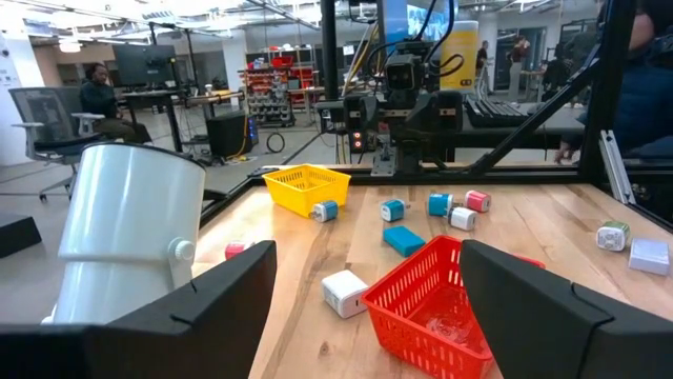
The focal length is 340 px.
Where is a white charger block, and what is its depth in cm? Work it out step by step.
Pixel: (344, 287)
Edge pixels: (338, 273), (355, 314)
Size in the image = sqrt((355 - 338)^2 + (314 - 273)^2) = 44 px
True size: about 4.8 cm
Distance = focal length * true size / size in the image = 340 * 4.8 / 44 = 37.1 cm
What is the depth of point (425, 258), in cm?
37.0
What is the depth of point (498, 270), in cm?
8.4
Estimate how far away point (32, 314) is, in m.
1.752
